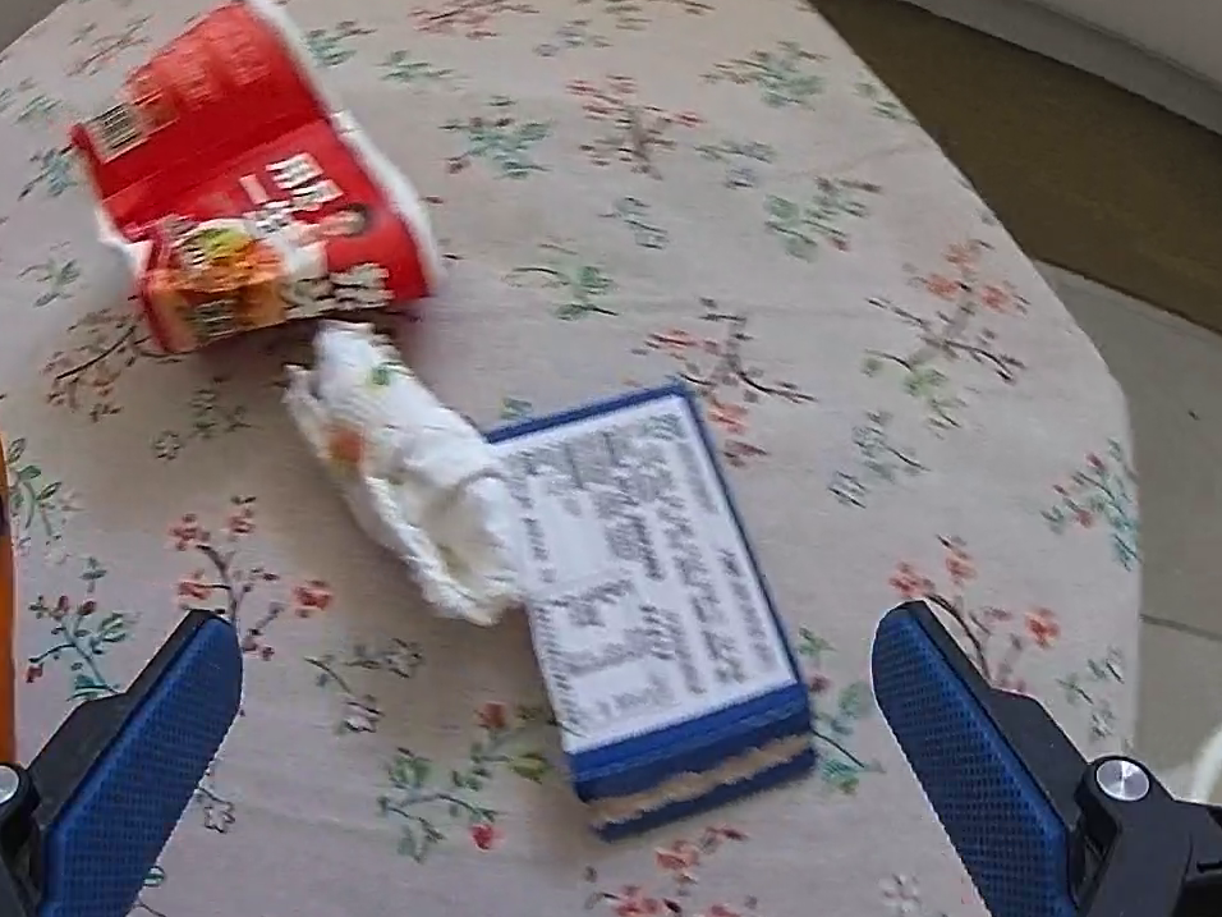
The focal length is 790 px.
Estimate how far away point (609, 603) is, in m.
0.179
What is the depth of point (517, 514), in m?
0.191
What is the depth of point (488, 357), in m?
0.236
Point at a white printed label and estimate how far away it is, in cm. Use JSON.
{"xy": [648, 576], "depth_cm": 18.1}
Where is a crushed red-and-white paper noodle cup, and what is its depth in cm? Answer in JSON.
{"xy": [255, 193], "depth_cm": 23.3}
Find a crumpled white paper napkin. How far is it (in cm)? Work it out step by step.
Position in the image: (421, 476)
Opposite edges: (358, 520), (470, 424)
Size in pixels = √((470 − 358)² + (520 − 424)²) = 148 px
Actual size ≈ 3.7 cm
Depth = focal length × actual size / size in pixels = 790 × 3.7 / 148 = 19.8 cm
